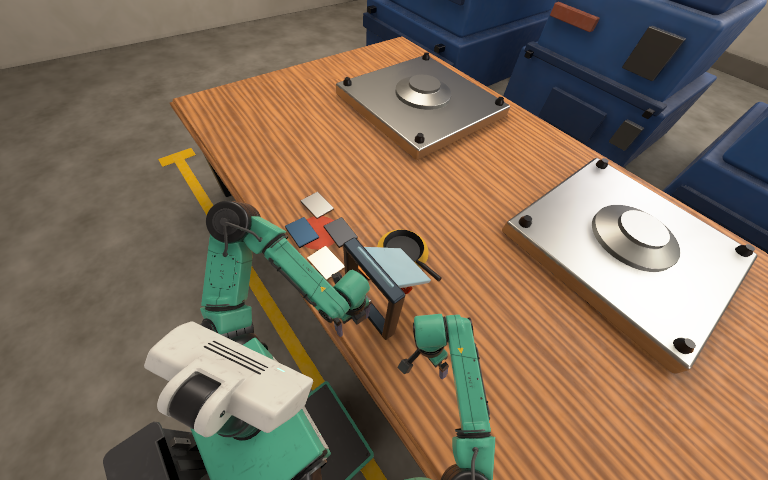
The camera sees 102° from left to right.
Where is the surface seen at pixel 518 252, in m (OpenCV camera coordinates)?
(0.615, 0.057, 1.425)

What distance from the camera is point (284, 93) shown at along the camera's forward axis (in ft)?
6.749

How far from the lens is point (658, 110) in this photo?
2.475 metres

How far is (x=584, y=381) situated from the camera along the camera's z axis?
111.1 centimetres

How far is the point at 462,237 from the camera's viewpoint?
1454mm

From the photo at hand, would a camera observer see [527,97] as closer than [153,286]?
No

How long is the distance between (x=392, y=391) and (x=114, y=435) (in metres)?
1.541

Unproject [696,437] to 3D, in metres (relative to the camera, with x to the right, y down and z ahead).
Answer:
(1.034, 0.653, 1.030)

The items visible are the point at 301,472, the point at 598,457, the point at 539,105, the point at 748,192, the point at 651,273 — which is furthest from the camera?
the point at 539,105

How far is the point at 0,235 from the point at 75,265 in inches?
25.79

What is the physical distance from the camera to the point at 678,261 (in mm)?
1357

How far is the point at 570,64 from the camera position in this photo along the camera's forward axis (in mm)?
2805

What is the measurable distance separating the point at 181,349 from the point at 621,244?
1.590 metres

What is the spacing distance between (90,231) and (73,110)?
1.699 metres

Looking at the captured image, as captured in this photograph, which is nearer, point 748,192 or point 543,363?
point 543,363

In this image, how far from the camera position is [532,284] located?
1.331 metres

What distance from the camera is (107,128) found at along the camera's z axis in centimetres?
291.2

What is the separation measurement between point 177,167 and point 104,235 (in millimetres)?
775

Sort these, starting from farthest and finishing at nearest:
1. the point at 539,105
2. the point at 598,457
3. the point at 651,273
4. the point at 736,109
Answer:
the point at 736,109
the point at 539,105
the point at 651,273
the point at 598,457

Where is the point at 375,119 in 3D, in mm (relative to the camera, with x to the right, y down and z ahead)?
(-51, -720, 1862)

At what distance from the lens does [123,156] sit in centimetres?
271.1

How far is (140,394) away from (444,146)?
216.3 centimetres

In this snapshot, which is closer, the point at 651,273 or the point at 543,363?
the point at 543,363
